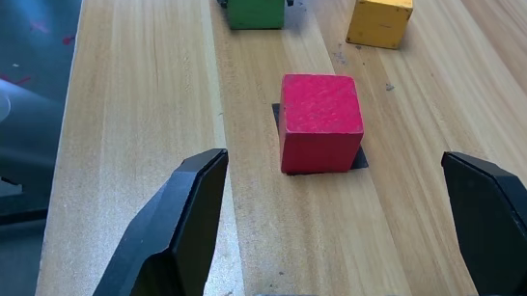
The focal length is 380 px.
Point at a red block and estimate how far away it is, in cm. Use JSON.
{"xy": [318, 121], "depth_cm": 19.3}
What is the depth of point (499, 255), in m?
0.093
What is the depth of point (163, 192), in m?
0.092
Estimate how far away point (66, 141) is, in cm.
21.3
